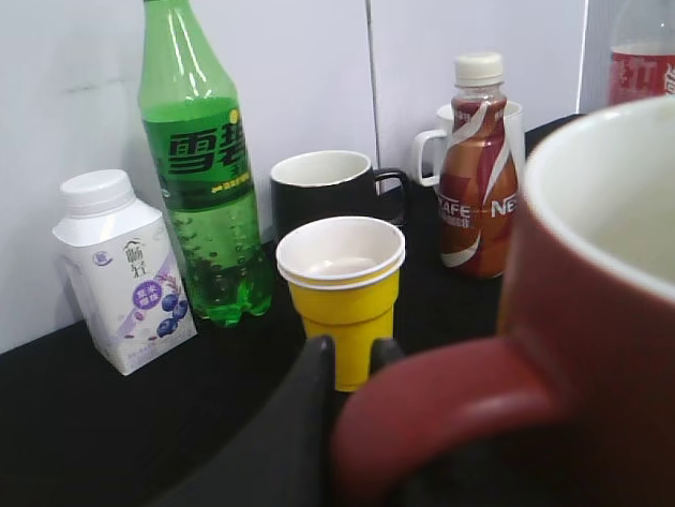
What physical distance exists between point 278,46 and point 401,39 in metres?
0.149

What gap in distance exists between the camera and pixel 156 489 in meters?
0.260

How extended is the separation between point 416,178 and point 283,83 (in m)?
0.161

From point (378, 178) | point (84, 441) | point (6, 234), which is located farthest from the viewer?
point (378, 178)

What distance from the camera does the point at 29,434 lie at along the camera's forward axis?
300 millimetres

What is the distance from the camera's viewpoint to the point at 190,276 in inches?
14.34

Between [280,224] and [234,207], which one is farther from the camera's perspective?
[280,224]

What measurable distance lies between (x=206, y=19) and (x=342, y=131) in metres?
0.167

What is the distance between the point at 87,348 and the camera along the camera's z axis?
366mm

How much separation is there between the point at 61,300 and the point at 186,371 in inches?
4.85

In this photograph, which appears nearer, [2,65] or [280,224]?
[2,65]

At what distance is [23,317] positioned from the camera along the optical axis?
1.224 feet

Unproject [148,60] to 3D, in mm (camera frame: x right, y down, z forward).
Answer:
(-112, -114, 310)

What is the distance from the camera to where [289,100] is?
46.8 centimetres

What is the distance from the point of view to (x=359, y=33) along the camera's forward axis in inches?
19.55

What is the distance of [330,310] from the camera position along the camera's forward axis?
0.912 ft

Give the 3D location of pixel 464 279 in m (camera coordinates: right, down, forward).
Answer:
(0.096, 0.019, 0.399)
